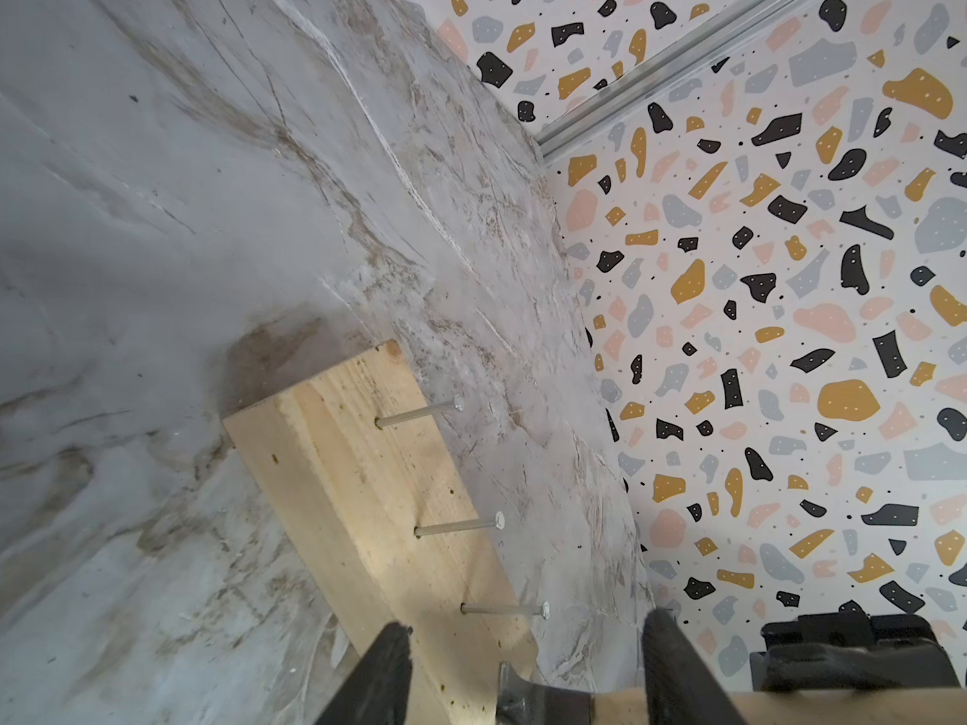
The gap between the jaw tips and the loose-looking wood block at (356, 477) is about 112 mm.
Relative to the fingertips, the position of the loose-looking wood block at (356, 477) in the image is higher.
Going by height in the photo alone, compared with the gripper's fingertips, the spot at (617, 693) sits lower.
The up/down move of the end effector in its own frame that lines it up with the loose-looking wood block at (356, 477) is 23 mm down.
